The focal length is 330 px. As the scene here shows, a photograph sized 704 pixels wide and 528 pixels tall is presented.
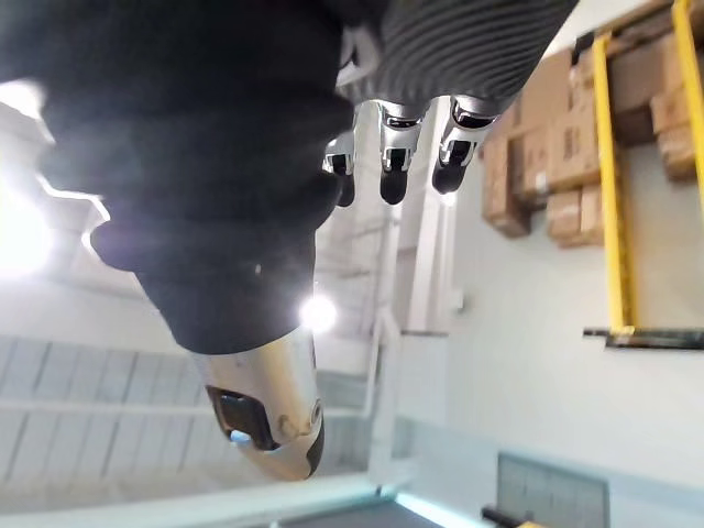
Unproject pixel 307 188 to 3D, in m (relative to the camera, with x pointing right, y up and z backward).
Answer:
(-0.007, 0.017, -0.067)

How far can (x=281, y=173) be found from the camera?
6.0cm

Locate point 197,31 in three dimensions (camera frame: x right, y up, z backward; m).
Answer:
(-0.018, 0.029, -0.040)

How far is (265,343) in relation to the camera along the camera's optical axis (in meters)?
0.112

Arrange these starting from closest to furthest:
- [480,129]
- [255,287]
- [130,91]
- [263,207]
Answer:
1. [130,91]
2. [263,207]
3. [255,287]
4. [480,129]

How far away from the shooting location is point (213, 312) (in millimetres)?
88

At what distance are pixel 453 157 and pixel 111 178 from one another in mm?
155

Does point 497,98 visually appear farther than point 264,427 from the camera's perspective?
No

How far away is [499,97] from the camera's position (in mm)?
96

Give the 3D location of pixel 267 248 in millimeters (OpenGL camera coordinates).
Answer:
(-17, 6, -74)

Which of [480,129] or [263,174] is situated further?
[480,129]

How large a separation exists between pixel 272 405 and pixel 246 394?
14 millimetres

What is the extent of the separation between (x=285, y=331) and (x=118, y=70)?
83mm

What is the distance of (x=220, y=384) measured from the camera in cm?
13.7

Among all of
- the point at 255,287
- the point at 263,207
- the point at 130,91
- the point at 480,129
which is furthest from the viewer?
the point at 480,129

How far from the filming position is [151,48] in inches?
1.59

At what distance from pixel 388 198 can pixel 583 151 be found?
5.311ft

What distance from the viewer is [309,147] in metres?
0.060

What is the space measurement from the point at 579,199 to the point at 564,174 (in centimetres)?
12.7

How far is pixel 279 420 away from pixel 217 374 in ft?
0.149

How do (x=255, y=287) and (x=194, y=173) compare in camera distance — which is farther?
(x=255, y=287)

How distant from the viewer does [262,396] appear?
143 mm

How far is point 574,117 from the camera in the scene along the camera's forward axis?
1.455m
